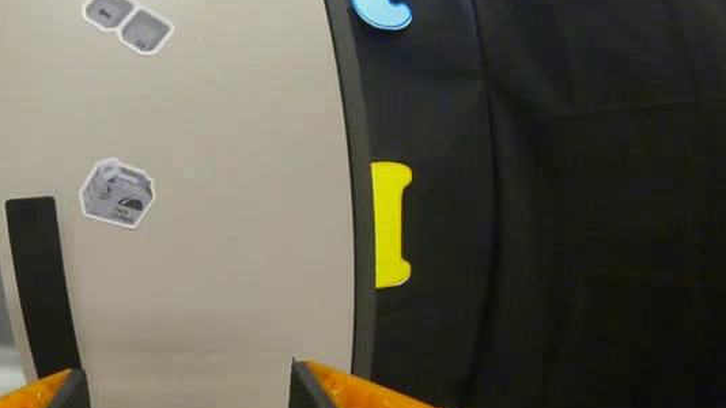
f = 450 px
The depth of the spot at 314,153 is 31.1 cm.
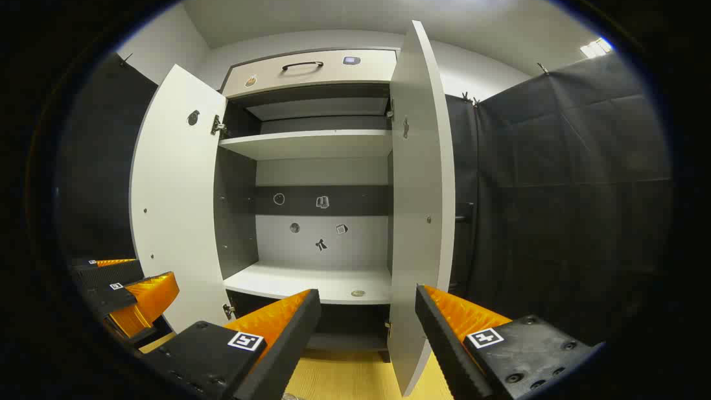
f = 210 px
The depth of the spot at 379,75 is 42.8 cm.
